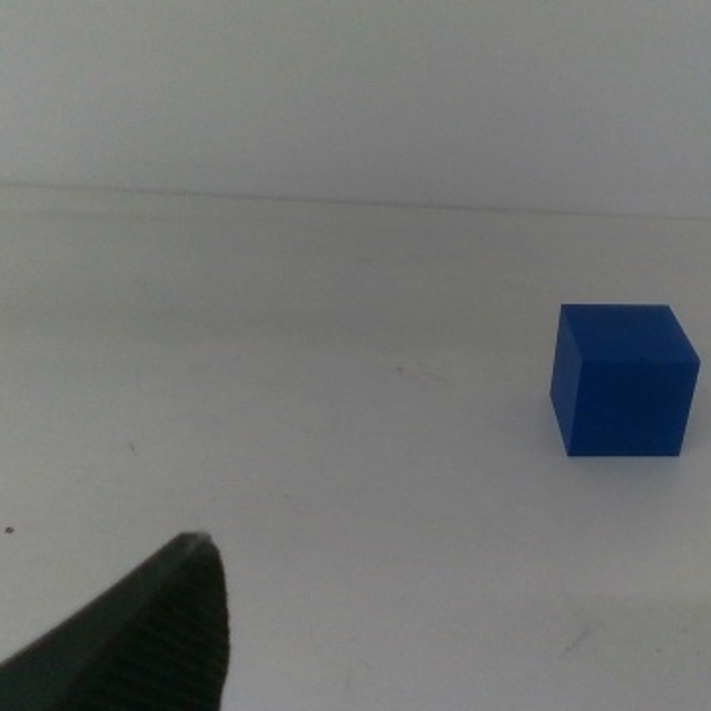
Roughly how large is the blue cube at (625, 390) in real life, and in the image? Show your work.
True size ≈ 6.9 cm
Endpoints: (625, 305), (625, 455)
Size in pixels = 455 - 305 = 150 px
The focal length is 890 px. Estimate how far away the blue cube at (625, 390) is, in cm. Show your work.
Depth = focal length * true size / size in pixels = 890 * 6.9 / 150 = 40.9 cm
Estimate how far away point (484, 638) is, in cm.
31.6
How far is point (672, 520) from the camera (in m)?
0.378
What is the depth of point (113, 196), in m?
0.601
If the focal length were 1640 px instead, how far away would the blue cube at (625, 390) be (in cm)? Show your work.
Depth = focal length * true size / size in pixels = 1640 * 6.9 / 150 = 75.4 cm
